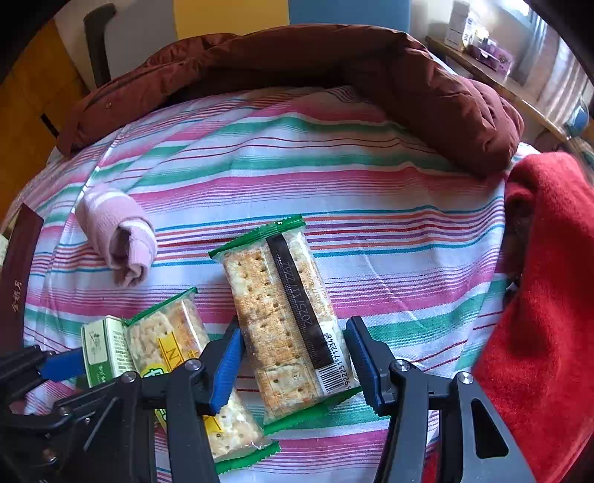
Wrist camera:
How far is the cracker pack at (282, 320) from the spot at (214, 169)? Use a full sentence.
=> In the real scene, the cracker pack at (282, 320) and the spot at (214, 169) are separated by 13.4cm, point to point.
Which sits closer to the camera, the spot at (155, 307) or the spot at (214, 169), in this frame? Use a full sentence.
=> Comparing how far the spot at (155, 307) and the spot at (214, 169) are from the camera, the nearer is the spot at (155, 307).
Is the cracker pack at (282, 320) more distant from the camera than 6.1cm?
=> yes
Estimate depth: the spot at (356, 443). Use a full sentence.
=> The estimated depth of the spot at (356, 443) from the camera is 9.3cm.
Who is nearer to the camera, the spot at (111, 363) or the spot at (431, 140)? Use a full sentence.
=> Of the two, the spot at (111, 363) and the spot at (431, 140), the one nearest the camera is the spot at (111, 363).
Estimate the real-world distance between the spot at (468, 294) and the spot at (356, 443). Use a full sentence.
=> The spot at (356, 443) lies at a distance from the spot at (468, 294) of about 11.0cm.
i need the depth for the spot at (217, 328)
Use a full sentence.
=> The depth of the spot at (217, 328) is 12.5cm.
